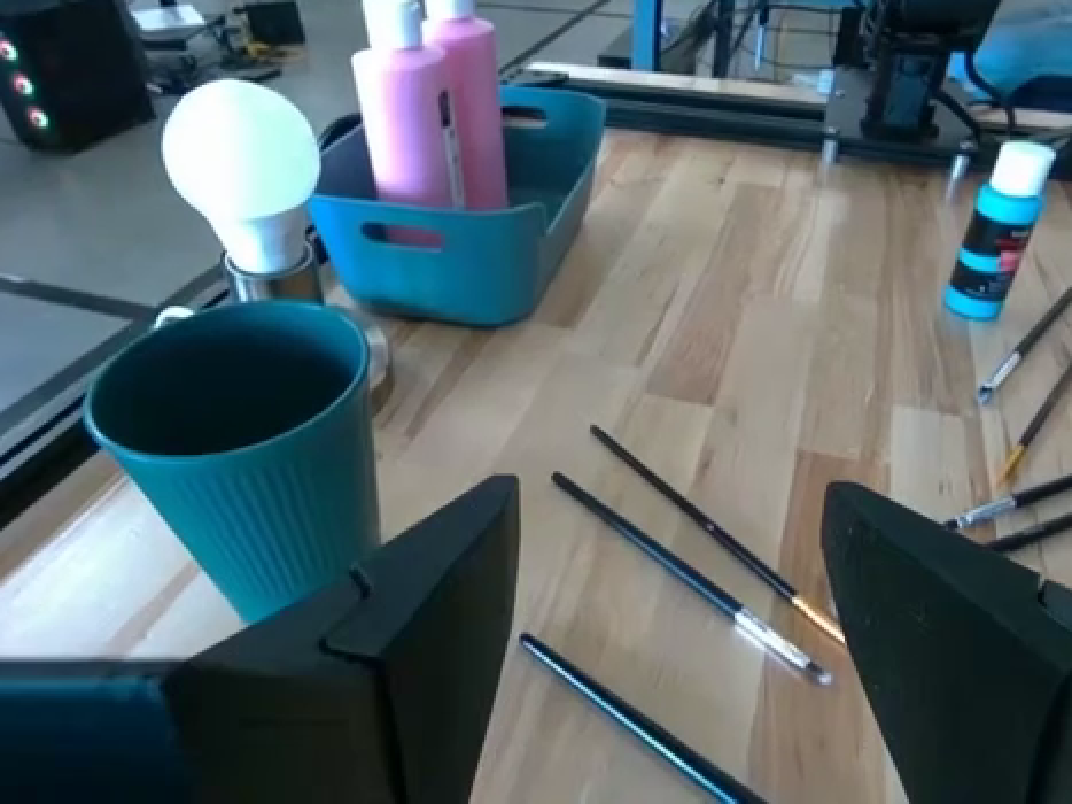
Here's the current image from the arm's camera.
Seen by the camera, which item is not farther left, the teal cup or the pink paint bottle located at (400,70)?
1) the pink paint bottle
2) the teal cup
1
Would a small pan to the right move the white light bulb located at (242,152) closer to the edge of the picture?
1) yes
2) no
1
If a flashlight at the pink paint bottle located at (400,70) were aimed straight at the teal cup, which way across the photo would its beam point, left or right?
1) right
2) left
2
Would the centre of the photo get closer to the white light bulb if the white light bulb were nudged slightly rightward?
1) yes
2) no
1
